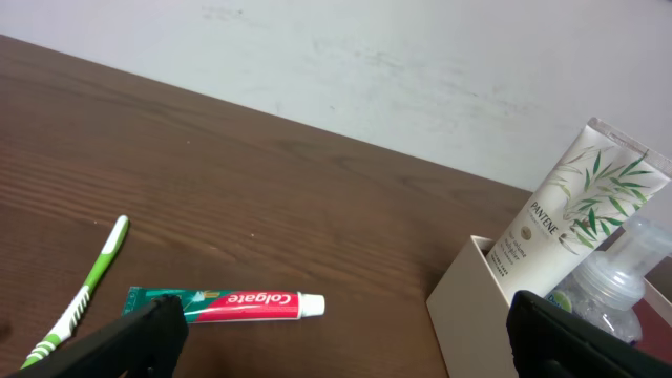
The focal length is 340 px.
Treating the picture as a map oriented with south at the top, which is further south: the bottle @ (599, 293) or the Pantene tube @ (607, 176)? The Pantene tube.
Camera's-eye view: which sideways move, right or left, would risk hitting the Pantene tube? Right.
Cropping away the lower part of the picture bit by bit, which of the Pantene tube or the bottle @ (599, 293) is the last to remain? The Pantene tube.
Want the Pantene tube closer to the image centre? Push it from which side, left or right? Right.
